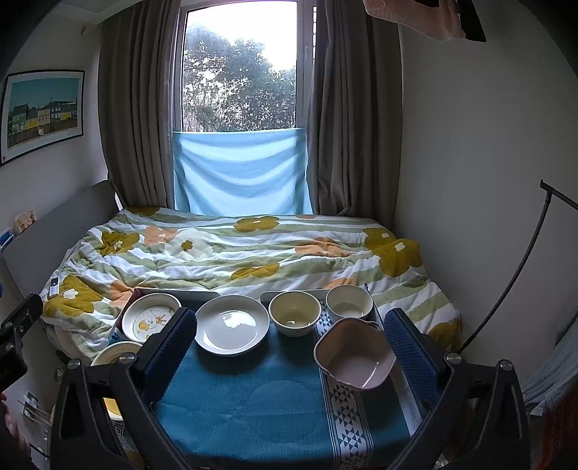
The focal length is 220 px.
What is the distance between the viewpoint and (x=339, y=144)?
130.7 cm

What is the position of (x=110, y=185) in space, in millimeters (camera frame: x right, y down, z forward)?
(-1379, -475, 1246)

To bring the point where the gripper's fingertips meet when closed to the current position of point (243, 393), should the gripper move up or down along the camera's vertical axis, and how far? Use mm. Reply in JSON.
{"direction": "down", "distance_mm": 242}

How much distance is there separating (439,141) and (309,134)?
84.6 cm

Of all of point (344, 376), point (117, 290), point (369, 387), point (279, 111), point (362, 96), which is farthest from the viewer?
point (279, 111)

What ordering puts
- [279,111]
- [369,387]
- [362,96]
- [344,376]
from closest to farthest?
[369,387], [344,376], [362,96], [279,111]

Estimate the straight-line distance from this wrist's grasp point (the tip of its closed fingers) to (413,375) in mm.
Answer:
79

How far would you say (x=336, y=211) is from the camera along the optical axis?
1.597 meters

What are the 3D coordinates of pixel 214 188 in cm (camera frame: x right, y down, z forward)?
(-57.6, -44.3, 158.5)

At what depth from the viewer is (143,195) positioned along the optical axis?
139.1 centimetres

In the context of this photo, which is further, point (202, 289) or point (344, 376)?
point (202, 289)

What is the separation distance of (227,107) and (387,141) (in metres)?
1.152

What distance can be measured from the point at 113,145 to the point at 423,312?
211.9 cm

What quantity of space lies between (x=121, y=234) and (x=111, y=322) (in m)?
0.723

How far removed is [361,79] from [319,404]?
1626mm

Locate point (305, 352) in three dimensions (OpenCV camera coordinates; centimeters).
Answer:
(3.5, 22.7, 43.8)

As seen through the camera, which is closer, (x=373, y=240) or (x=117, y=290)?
(x=117, y=290)

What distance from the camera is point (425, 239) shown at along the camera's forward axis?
113.2 centimetres

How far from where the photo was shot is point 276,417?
1.010ft

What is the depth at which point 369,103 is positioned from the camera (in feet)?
3.797

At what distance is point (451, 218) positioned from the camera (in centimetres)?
89.8

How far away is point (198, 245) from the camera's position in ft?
3.665

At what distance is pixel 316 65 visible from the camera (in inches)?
41.97

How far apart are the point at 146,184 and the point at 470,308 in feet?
6.995

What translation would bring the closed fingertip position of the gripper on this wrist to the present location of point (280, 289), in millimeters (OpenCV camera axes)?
(-37, 126, 722)

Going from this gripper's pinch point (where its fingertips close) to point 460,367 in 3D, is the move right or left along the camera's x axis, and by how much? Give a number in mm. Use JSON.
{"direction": "right", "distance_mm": 67}

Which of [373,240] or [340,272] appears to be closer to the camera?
[340,272]
